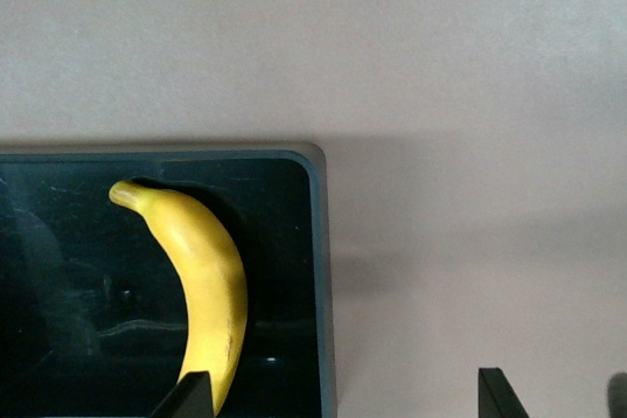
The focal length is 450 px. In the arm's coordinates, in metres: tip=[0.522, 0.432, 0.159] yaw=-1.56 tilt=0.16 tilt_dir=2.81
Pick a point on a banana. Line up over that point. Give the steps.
Banana: pixel (200, 248)
Spot straight below the gripper: (369, 240)
Error right in the image ~ -0.100 m
Error up in the image ~ 0.009 m
Image right, in the arm's axes = (cos(yaw), sin(yaw)) = (cos(-1.56), sin(-1.56)) = (0.011, -1.000)
Image up, in the arm's axes = (-sin(yaw), cos(yaw)) = (1.000, 0.011)
Move = error right * image right + error up * image up = -0.100 * (0.011, -1.000) + 0.009 * (1.000, 0.011) = (0.008, 0.100) m
Target = tip + move = (0.522, 0.432) + (0.008, 0.100) = (0.530, 0.532) m
Length of the move = sqrt(0.008**2 + 0.100**2) = 0.100 m
Already lined up (within 0.02 m)? 0.100 >= 0.02, so no
